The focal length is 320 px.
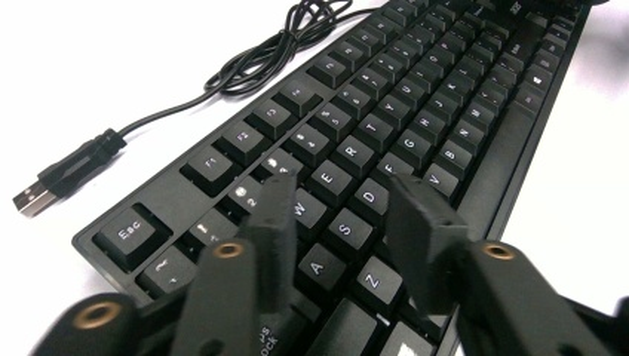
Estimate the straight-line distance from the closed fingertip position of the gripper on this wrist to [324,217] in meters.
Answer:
0.017

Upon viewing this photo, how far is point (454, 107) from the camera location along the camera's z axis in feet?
0.571

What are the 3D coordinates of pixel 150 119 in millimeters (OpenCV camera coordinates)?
(-78, -28, 153)

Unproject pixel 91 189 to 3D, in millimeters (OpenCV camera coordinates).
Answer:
(-97, 5, 139)

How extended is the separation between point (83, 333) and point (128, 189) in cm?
10.6

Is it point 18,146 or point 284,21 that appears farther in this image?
point 284,21

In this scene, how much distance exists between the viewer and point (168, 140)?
16.0cm

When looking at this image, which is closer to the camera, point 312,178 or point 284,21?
point 312,178

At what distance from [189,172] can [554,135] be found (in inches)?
8.49

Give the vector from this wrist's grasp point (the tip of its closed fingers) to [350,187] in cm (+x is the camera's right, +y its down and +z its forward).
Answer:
(0.6, -0.3, 2.4)

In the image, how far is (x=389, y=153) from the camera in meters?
0.149

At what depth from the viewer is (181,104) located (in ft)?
0.526

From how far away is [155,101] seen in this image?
17.2cm

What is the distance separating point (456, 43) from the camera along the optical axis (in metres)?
0.208

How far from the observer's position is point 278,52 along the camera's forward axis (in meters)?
0.192

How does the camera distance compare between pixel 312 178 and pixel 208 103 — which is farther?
pixel 208 103

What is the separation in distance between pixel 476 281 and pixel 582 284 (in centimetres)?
13.0

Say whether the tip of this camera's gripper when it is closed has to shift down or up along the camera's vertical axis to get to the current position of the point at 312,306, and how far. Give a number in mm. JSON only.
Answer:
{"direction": "down", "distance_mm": 36}

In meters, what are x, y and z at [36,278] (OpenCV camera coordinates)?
(-0.102, 0.037, 0.117)

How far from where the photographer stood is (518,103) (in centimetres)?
18.6

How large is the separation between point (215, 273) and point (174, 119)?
0.424 ft

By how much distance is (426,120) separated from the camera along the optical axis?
16.5 centimetres

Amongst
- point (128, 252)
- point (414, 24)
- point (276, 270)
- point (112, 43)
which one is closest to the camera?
point (276, 270)

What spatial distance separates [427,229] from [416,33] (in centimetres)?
17.3

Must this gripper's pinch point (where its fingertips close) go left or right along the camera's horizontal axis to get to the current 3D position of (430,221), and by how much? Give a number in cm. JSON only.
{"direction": "right", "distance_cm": 1.7}

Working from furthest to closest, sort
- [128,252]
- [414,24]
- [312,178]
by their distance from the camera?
[414,24] > [312,178] > [128,252]

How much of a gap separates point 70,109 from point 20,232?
67 millimetres
